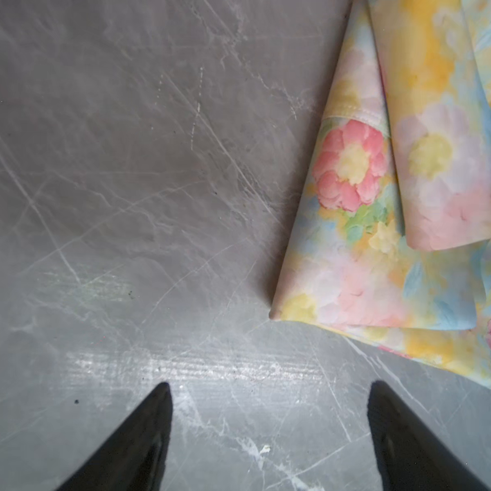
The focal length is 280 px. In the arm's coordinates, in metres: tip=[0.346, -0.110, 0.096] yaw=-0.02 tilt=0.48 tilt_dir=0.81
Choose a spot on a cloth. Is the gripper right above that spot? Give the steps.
Cloth: pixel (458, 120)
Spot straight below the gripper: (231, 313)
Error right in the picture ≈ 0.111 m
Error up in the picture ≈ 0.103 m
Picture right, in the arm's axes = (cos(yaw), sin(yaw)) = (cos(-0.02), sin(-0.02)) = (1.000, -0.020)
Picture up, in the arm's axes = (-sin(yaw), cos(yaw)) = (0.020, 1.000)
Move = error right × picture right + error up × picture up = 0.111 × (1.000, -0.020) + 0.103 × (0.020, 1.000) = (0.113, 0.101) m
Target = tip + move = (0.346, -0.110) + (0.113, 0.101) = (0.459, -0.009) m
Distance to move = √(0.113² + 0.101²) = 0.152 m
Lined up (within 0.02 m)? 0.152 ≥ 0.02, so no
